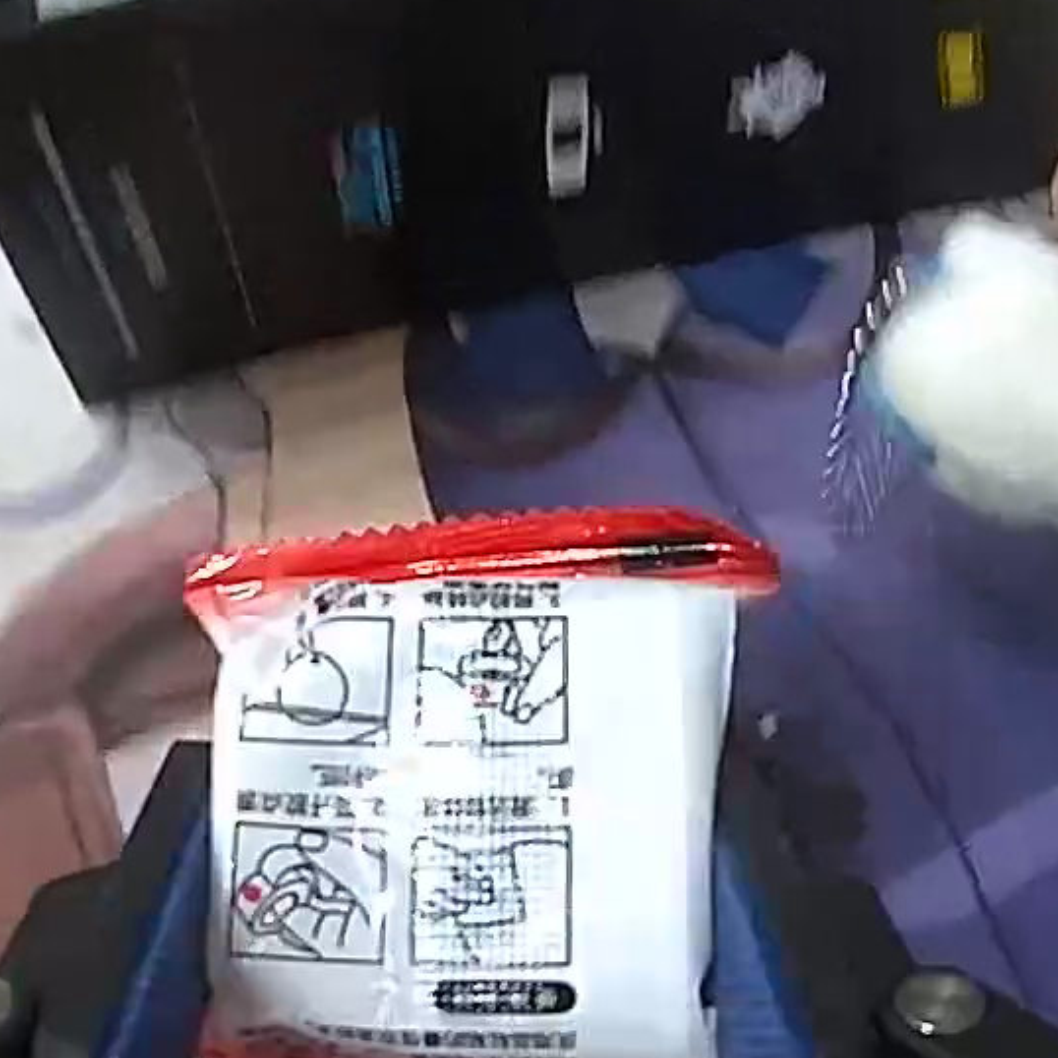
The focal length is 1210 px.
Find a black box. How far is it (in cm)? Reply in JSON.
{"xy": [231, 168], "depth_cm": 15.3}
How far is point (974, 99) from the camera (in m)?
0.173
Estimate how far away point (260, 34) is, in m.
0.138
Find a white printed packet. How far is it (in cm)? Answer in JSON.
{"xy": [470, 728], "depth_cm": 10.8}
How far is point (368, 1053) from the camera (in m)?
0.100
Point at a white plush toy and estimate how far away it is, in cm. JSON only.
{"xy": [1017, 372], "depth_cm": 12.5}
